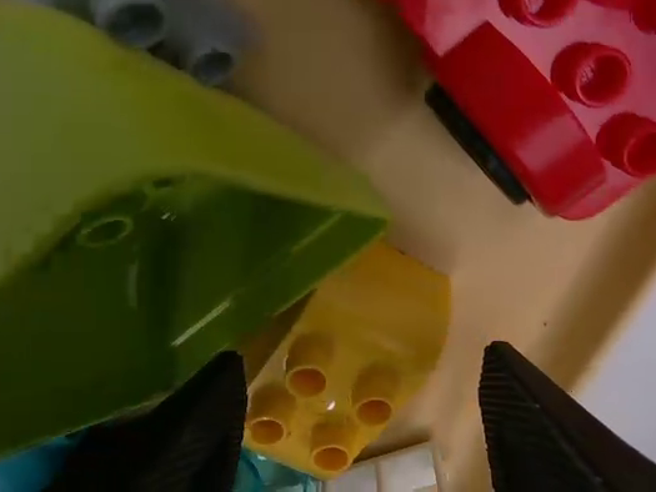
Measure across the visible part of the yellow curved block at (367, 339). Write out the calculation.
Actual span ≈ 5.5 cm
Edges: (278, 462), (423, 264)
Apparent span = √((423 - 278)² + (462 - 264)²) = 245 px
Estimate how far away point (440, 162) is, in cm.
10.7
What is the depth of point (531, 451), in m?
0.071
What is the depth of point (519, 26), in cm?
7.3
